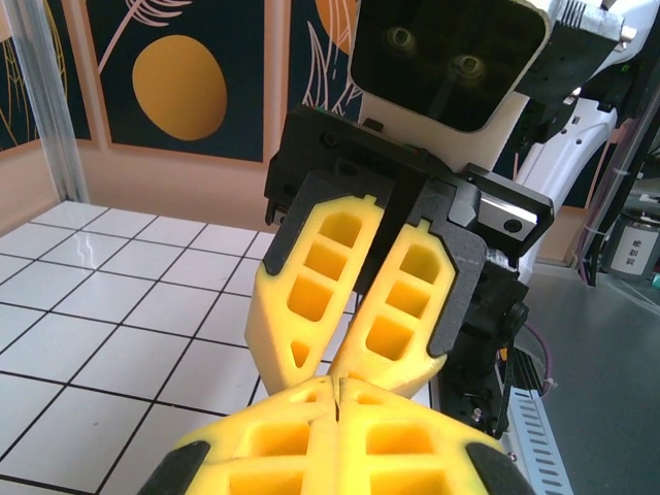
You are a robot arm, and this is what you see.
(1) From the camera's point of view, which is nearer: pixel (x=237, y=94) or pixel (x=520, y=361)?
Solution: pixel (x=520, y=361)
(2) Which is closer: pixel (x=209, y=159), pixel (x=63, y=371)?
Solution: pixel (x=63, y=371)
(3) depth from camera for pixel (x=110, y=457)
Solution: 37.8 centimetres
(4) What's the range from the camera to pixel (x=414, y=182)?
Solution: 13.7 centimetres
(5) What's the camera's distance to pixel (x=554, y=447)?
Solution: 43.1 centimetres
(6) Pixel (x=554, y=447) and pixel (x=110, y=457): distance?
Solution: 44.9 centimetres
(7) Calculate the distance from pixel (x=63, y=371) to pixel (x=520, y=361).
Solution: 55.9 centimetres
